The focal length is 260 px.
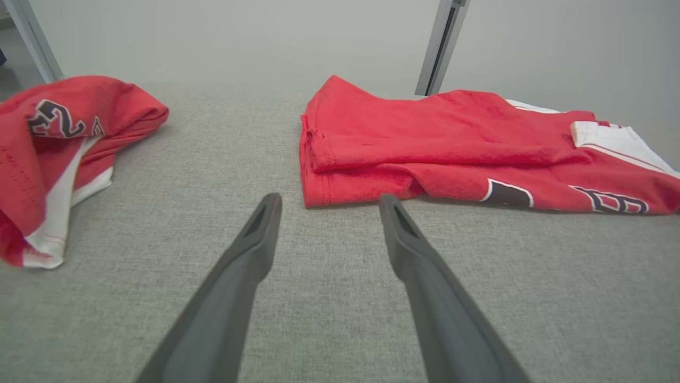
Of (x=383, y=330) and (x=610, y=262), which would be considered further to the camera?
(x=610, y=262)

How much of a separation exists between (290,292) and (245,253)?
0.082m

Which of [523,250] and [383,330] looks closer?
[383,330]

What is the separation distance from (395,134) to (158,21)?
70.5cm

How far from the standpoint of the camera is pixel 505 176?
212mm

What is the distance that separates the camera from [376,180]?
7.80 inches

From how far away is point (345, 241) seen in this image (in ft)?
0.567

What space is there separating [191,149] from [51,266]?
0.419 feet

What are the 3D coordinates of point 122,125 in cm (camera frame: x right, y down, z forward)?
(-18.7, -5.0, 21.8)

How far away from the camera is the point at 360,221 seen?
0.185 m

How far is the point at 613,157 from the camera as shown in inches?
9.67

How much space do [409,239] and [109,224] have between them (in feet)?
0.644

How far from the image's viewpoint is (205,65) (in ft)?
2.242

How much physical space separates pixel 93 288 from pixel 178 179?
0.299 feet

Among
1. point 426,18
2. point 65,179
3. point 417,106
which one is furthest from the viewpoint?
point 426,18

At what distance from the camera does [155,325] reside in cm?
12.8

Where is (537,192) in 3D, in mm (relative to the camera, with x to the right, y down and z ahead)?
(153, 7, 199)

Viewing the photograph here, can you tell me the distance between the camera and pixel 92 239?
15.9 centimetres

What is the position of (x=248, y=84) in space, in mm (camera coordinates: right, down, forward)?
(-137, -148, 388)

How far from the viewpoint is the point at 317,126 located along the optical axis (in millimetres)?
240

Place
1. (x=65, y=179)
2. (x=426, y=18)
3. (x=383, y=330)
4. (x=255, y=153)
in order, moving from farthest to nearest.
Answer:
(x=426, y=18)
(x=255, y=153)
(x=65, y=179)
(x=383, y=330)

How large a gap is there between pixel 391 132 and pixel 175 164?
0.661 feet

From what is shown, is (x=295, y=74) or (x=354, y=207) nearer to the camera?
(x=354, y=207)
